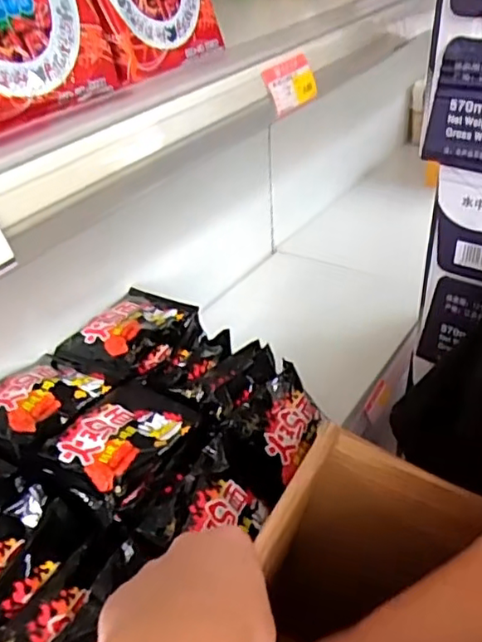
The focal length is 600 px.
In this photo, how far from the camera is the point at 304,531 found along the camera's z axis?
0.504 m

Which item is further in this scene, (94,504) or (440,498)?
(94,504)

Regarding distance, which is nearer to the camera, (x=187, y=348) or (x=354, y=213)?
(x=187, y=348)

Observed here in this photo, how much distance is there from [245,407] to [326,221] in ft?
2.358

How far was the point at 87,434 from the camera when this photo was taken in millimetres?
637

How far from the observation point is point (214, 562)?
29.5 cm

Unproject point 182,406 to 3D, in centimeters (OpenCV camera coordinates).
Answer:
(-6.5, 9.8, 68.4)

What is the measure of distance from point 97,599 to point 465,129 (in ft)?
1.703

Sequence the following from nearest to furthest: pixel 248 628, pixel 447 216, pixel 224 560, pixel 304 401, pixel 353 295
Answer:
pixel 248 628 → pixel 224 560 → pixel 447 216 → pixel 304 401 → pixel 353 295

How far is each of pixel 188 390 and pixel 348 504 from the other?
0.305 metres

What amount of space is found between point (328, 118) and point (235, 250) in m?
0.441

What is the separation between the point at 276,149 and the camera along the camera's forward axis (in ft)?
4.659

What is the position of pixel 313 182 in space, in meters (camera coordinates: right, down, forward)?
(0.183, -0.347, 1.525)

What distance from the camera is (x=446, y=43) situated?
1.625 feet

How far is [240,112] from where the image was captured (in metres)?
0.450

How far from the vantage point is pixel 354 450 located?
46.0 centimetres

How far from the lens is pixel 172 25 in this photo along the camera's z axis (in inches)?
16.95

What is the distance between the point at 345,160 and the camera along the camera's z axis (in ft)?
4.851

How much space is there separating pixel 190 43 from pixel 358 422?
1.982 ft

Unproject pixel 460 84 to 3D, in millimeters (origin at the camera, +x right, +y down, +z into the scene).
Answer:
(182, -195, 498)

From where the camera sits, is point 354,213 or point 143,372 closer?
point 143,372

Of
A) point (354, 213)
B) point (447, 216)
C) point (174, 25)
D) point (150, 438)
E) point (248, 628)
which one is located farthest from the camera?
point (354, 213)

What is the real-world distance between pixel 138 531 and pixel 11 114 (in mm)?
404
